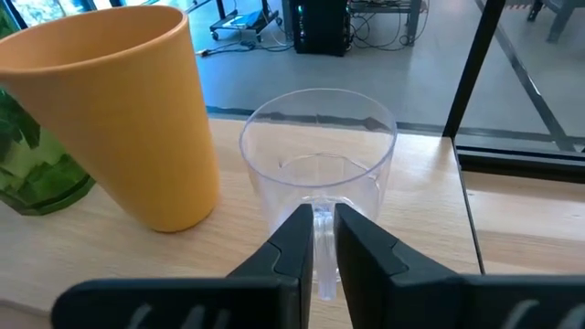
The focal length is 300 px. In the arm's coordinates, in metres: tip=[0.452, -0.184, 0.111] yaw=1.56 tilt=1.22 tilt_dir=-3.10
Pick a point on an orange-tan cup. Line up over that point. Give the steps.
Orange-tan cup: at (98, 68)
Where the gripper would land: (335, 308)
Offset right in the picture: about -0.084 m
Offset up in the picture: about 0.041 m
Picture right, in the arm's axes = (cos(yaw), sin(yaw)) = (cos(1.56), sin(1.56)) = (0.011, 1.000)
Picture up, in the arm's axes = (-sin(yaw), cos(yaw)) = (-1.000, 0.011)
Move = offset right * picture right + offset up * picture up = -0.084 * (0.011, 1.000) + 0.041 * (-1.000, 0.011) = (-0.042, -0.084) m
New position = tip + move = (0.452, -0.184) + (-0.042, -0.084) = (0.410, -0.268) m
Distance to move = sqrt((-0.042)^2 + (-0.084)^2) = 0.094 m
Already lined up (within 0.02 m)? 0.094 >= 0.02, so no
